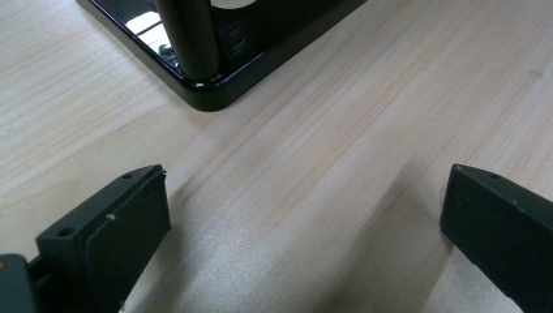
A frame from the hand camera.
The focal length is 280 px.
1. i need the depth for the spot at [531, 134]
Its depth is about 4.5in.
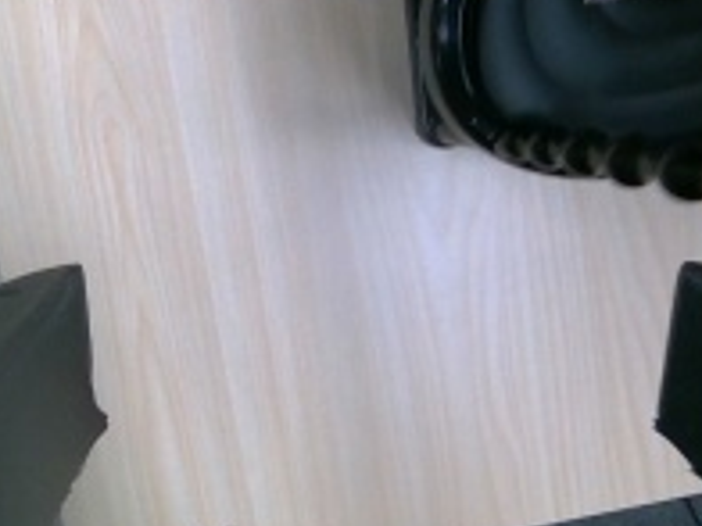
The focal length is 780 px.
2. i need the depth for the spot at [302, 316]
Its depth is about 17.2in.
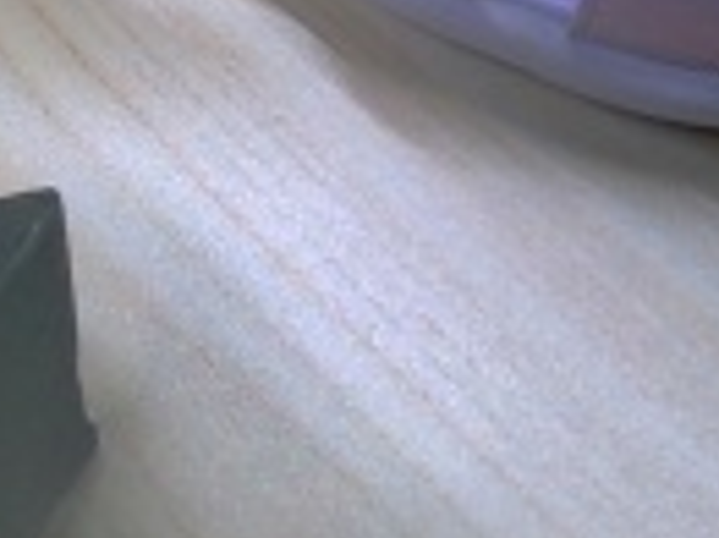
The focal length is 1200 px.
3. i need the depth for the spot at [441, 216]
Its depth is about 4.4in.
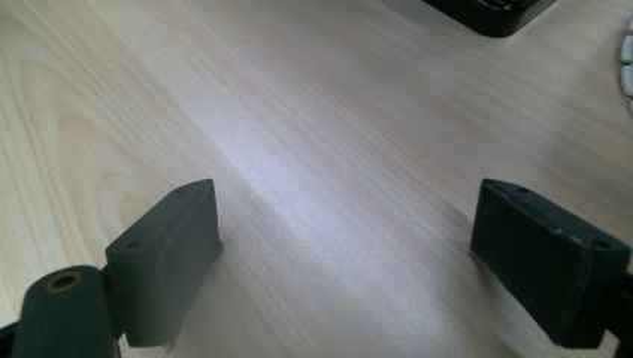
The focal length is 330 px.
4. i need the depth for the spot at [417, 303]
Its depth is about 3.7in.
